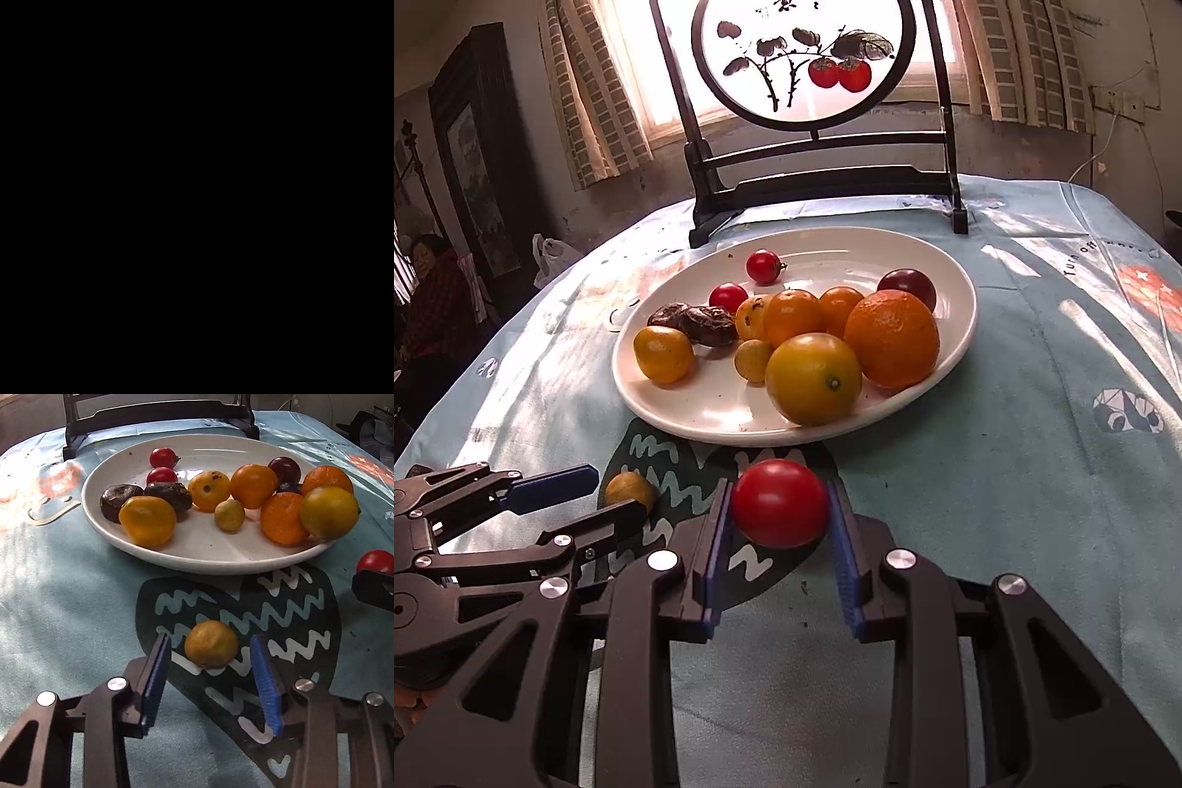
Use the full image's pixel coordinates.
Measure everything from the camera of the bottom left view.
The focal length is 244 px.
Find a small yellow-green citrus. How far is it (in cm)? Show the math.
Location: (210, 644)
Edges: (189, 631), (234, 659)
Apparent size = sqrt((234 - 189)^2 + (659 - 631)^2) = 53 px
Real size ≈ 2.8 cm
Distance = focal length * real size / apparent size = 244 * 2.8 / 53 = 12.9 cm
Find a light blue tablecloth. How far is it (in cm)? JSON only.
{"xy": [11, 602], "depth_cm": 14.5}
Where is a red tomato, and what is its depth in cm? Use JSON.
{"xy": [378, 562], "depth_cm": 11.1}
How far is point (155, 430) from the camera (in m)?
0.414
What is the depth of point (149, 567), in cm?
17.4
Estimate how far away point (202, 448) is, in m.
0.297
